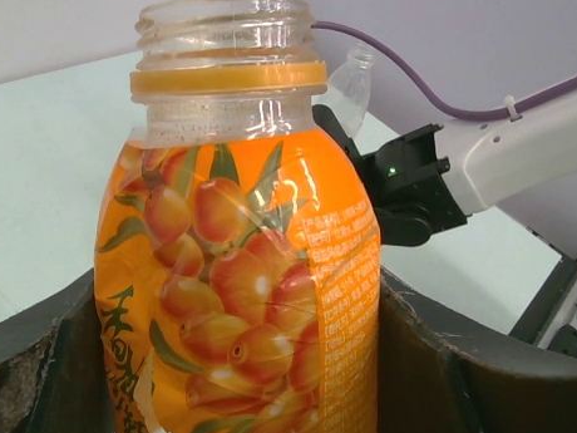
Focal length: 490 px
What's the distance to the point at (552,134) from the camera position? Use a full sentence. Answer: In this image, the depth of the point at (552,134) is roughly 33.7 cm.
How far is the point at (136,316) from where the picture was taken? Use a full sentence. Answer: The camera is separated from the point at (136,316) by 9.2 cm.
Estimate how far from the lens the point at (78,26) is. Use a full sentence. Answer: From where the picture was taken, the point at (78,26) is about 70.1 cm away.
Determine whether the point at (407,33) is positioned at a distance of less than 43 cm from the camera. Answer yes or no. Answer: no
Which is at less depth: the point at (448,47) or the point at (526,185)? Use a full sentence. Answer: Of the point at (526,185) and the point at (448,47), the one nearer the lens is the point at (526,185).
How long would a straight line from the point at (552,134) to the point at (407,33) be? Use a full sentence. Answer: The point at (552,134) and the point at (407,33) sit about 57.8 cm from each other.
